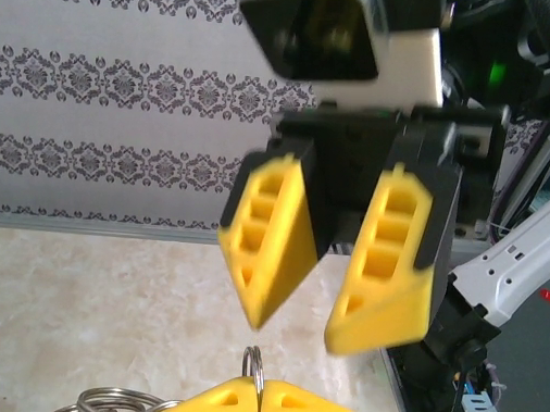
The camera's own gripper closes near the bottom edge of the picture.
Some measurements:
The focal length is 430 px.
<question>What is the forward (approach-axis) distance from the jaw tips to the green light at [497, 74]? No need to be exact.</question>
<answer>171 mm.</answer>
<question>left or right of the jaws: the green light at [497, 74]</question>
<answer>Right.</answer>
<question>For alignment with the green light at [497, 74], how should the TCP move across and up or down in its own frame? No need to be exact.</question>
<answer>Right: 124 mm and up: 55 mm.</answer>
